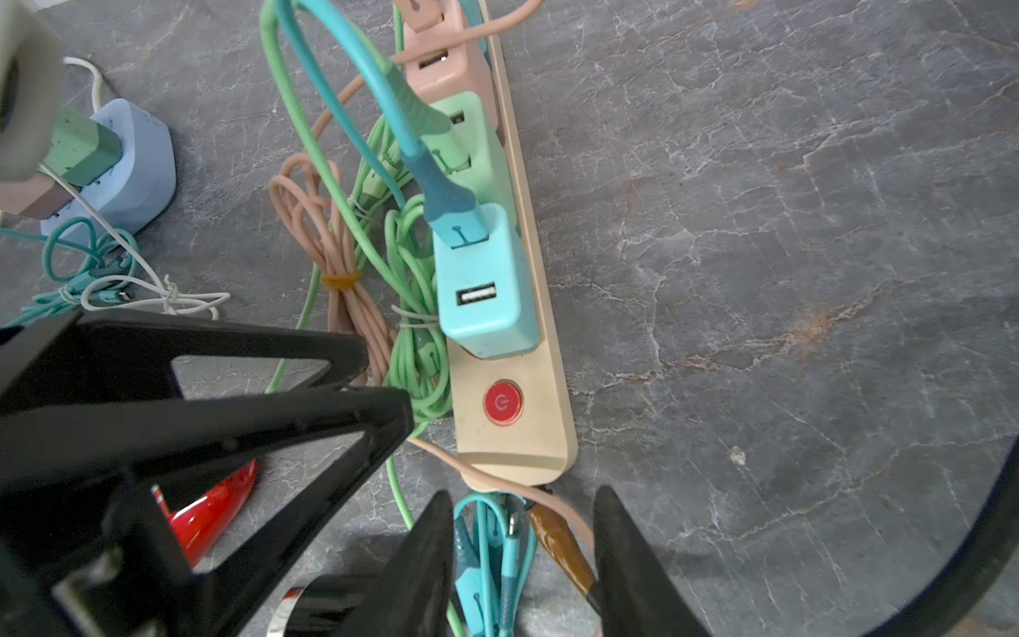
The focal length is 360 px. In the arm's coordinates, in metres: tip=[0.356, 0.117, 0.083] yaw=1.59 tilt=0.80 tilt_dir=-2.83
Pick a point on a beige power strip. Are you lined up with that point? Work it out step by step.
Beige power strip: pixel (513, 435)
Spot straight below the gripper: (564, 479)
Gap right in the image ≈ -0.010 m
Gap up in the image ≈ 0.018 m
Image right, in the arm's axes = (cos(yaw), sin(yaw)) = (cos(1.59), sin(1.59)) = (-0.019, 1.000)
Image up, in the arm's axes = (-sin(yaw), cos(yaw)) = (-1.000, -0.019)
Move = gap right · image right + gap up · image up = -0.010 · (-0.019, 1.000) + 0.018 · (-1.000, -0.019) = (-0.018, -0.010) m
Goal = tip + move = (0.356, 0.117) + (-0.018, -0.010) = (0.338, 0.107) m
Distance to move = √((-0.018)² + (-0.010)²) = 0.021 m
Lined up (within 0.02 m)? 0.021 ≥ 0.02, so no
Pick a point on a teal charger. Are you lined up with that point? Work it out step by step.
Teal charger: pixel (485, 297)
Spot straight below the gripper: (564, 479)
Gap right in the image ≈ -0.009 m
Gap up in the image ≈ 0.055 m
Image right, in the arm's axes = (cos(yaw), sin(yaw)) = (cos(1.59), sin(1.59)) = (-0.019, 1.000)
Image up, in the arm's axes = (-sin(yaw), cos(yaw)) = (-1.000, -0.019)
Move = gap right · image right + gap up · image up = -0.009 · (-0.019, 1.000) + 0.055 · (-1.000, -0.019) = (-0.055, -0.010) m
Goal = tip + move = (0.356, 0.117) + (-0.055, -0.010) = (0.301, 0.107) m
Distance to move = √((-0.055)² + (-0.010)²) = 0.056 m
Lined up (within 0.02 m)? 0.056 ≥ 0.02, so no
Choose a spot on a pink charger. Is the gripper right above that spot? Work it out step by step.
Pink charger: pixel (446, 66)
Spot straight below the gripper: (564, 479)
Gap right in the image ≈ -0.028 m
Gap up in the image ≈ 0.144 m
Image right, in the arm's axes = (cos(yaw), sin(yaw)) = (cos(1.59), sin(1.59)) = (-0.019, 1.000)
Image up, in the arm's axes = (-sin(yaw), cos(yaw)) = (-1.000, -0.019)
Move = gap right · image right + gap up · image up = -0.028 · (-0.019, 1.000) + 0.144 · (-1.000, -0.019) = (-0.143, -0.031) m
Goal = tip + move = (0.356, 0.117) + (-0.143, -0.031) = (0.213, 0.086) m
Distance to move = √((-0.143)² + (-0.031)²) = 0.146 m
Lined up (within 0.02 m)? 0.146 ≥ 0.02, so no
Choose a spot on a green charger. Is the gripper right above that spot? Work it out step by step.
Green charger: pixel (474, 142)
Spot straight below the gripper: (564, 479)
Gap right in the image ≈ -0.017 m
Gap up in the image ≈ 0.113 m
Image right, in the arm's axes = (cos(yaw), sin(yaw)) = (cos(1.59), sin(1.59)) = (-0.019, 1.000)
Image up, in the arm's axes = (-sin(yaw), cos(yaw)) = (-1.000, -0.019)
Move = gap right · image right + gap up · image up = -0.017 · (-0.019, 1.000) + 0.113 · (-1.000, -0.019) = (-0.113, -0.019) m
Goal = tip + move = (0.356, 0.117) + (-0.113, -0.019) = (0.243, 0.098) m
Distance to move = √((-0.113)² + (-0.019)²) = 0.115 m
Lined up (within 0.02 m)? 0.115 ≥ 0.02, so no
